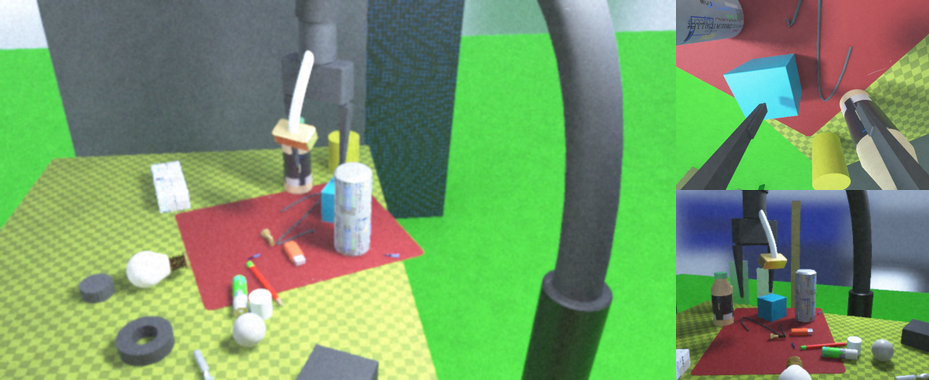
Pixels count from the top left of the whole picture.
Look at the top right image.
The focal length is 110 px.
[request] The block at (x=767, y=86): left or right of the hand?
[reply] left
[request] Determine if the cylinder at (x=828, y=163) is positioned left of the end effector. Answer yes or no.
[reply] no
